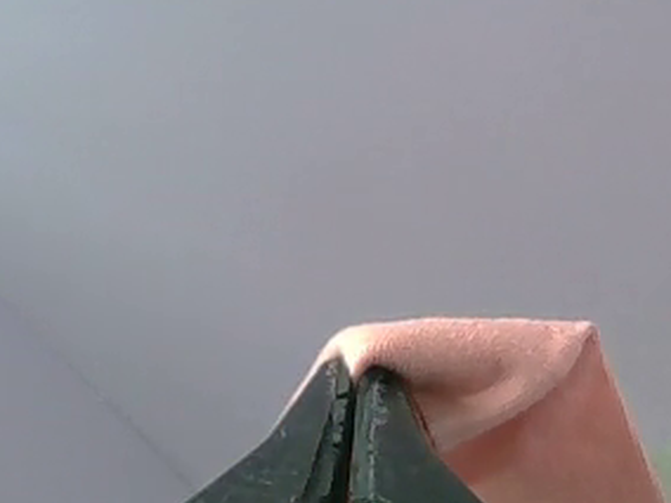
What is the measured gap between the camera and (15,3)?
0.84 meters

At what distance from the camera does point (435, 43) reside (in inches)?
29.01

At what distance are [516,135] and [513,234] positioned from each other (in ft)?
0.34

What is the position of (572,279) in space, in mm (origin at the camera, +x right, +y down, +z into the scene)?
(217, 26, 837)

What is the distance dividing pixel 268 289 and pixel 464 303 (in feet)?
0.68

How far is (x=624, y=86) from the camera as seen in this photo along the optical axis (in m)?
0.71

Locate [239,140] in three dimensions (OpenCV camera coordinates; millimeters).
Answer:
(-86, -101, 857)

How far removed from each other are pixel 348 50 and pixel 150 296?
40.2cm

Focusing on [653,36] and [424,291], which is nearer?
[653,36]

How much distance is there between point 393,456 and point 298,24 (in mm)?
697

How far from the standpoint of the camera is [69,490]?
3.611 feet

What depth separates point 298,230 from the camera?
90.2 centimetres

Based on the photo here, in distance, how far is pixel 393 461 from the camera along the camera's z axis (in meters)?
0.10

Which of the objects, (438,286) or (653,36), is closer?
(653,36)

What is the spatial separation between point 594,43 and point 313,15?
224 mm

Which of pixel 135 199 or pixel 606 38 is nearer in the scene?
pixel 606 38

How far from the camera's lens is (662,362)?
0.86m

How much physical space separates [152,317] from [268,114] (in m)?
0.33

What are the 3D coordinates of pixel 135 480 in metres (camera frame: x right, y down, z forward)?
(-0.249, 0.288, 1.177)

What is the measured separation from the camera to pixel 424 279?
89.1 cm

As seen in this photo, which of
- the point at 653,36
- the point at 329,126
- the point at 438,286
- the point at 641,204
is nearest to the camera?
the point at 653,36

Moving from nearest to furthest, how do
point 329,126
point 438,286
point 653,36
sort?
point 653,36 → point 329,126 → point 438,286

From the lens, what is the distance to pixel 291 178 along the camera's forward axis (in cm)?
86.6
